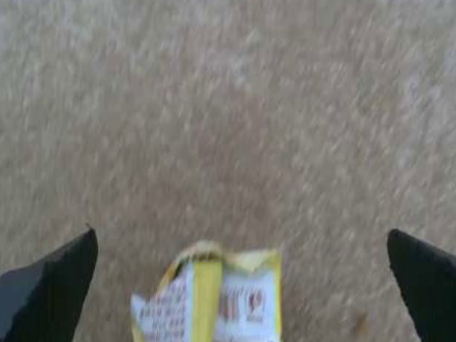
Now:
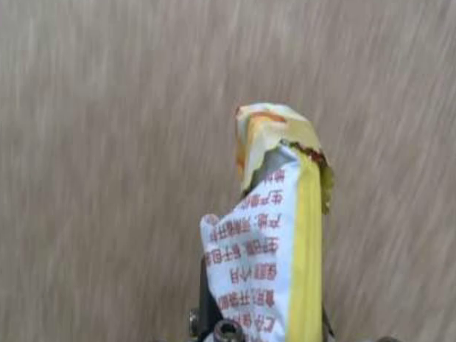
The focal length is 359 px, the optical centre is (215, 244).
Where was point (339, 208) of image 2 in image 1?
[274, 213]
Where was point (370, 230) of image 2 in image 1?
[296, 230]
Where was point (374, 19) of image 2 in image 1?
[306, 71]
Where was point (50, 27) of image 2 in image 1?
[52, 65]
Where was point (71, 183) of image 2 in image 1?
[71, 191]
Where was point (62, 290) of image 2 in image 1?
hidden
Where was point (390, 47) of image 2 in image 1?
[316, 93]
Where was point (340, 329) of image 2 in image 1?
hidden
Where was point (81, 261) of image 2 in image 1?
hidden
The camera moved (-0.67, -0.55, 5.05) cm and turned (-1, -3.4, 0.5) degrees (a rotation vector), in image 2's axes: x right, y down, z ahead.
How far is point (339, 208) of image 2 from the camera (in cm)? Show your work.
Same point in image 1: (274, 213)
Lens distortion: small, but non-square pixels can throw off triangulation
Estimated depth ≈ 14.8 cm
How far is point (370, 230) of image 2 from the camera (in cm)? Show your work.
Same point in image 1: (296, 230)
Lens distortion: small
Corrected for the turn = (296, 230) rotated by (1, 3.4, -0.5) degrees = (319, 223)
Shift in x = 319 - 370 = -51 px
Pixels from centre = 319 - 215 = 104 px
Depth = (focal length · move right - pixels from centre · move ahead) / shift = (359 · (-0.67) - 104 · 5.05) / (-51) = (-240.53 - 525.2) / (-51) = -765.73 / (-51) = 15.0 cm
